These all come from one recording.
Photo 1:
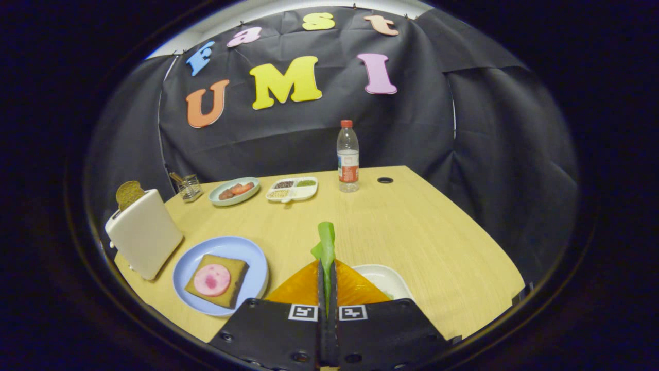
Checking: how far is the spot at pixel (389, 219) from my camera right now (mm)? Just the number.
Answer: 350
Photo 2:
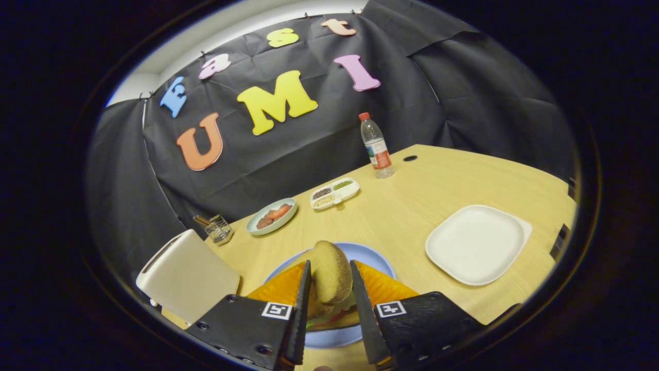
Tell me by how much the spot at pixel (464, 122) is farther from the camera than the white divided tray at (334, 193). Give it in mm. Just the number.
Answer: 86
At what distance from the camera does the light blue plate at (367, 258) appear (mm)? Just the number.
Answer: 216
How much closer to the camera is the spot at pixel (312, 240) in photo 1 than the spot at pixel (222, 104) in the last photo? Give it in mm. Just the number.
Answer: 314
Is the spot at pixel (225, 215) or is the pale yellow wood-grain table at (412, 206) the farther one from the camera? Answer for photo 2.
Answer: spot at pixel (225, 215)
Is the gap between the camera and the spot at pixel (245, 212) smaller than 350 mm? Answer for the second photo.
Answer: no
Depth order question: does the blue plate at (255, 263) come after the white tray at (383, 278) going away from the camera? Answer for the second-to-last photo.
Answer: yes
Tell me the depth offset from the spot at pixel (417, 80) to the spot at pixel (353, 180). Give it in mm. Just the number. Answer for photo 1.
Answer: -94
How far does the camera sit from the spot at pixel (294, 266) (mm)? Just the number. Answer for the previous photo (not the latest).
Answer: 248
